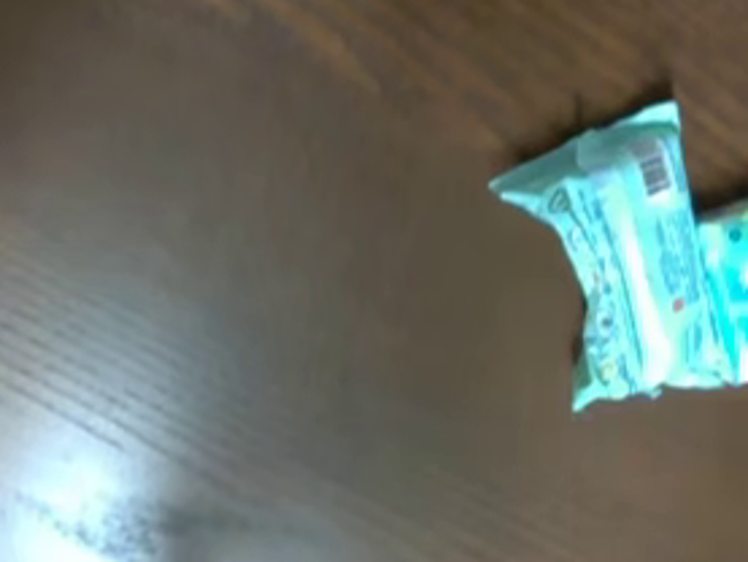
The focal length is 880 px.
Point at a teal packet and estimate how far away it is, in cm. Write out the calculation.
Pixel: (603, 187)
Edge pixels: (582, 135), (634, 395)
Size in pixels = √((634 - 582)² + (395 - 135)²) = 265 px
True size ≈ 10.8 cm
Depth = focal length × true size / size in pixels = 880 × 10.8 / 265 = 35.9 cm
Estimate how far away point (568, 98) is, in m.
0.371
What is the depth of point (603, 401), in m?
0.401
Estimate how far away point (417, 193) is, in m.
0.367
